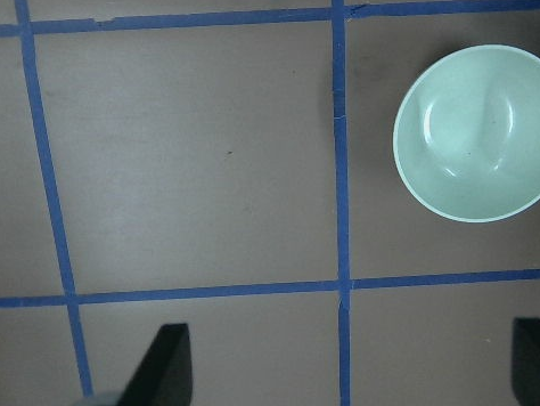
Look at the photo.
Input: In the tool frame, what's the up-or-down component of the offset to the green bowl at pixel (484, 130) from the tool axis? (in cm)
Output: 3.5 up
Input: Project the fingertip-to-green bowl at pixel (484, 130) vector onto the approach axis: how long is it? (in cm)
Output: 28.7
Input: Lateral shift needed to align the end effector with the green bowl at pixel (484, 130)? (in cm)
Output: 13.3 to the right
